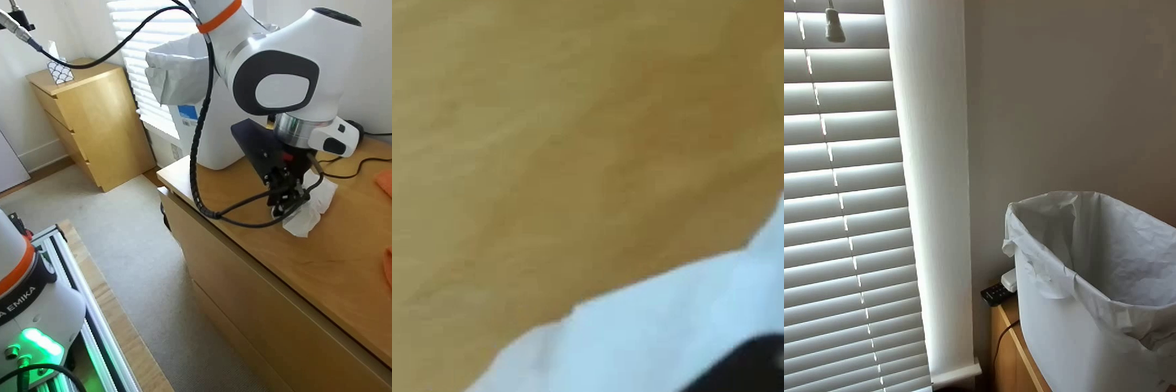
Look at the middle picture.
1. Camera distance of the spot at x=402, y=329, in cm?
Roughly 17.6 cm from the viewpoint.
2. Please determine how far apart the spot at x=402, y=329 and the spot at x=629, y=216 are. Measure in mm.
Close to 42 mm.
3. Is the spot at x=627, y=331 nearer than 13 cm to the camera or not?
No
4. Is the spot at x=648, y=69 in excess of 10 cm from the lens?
Yes
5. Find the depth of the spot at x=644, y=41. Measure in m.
Close to 0.164 m.
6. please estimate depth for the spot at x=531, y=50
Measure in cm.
That's 16.7 cm.
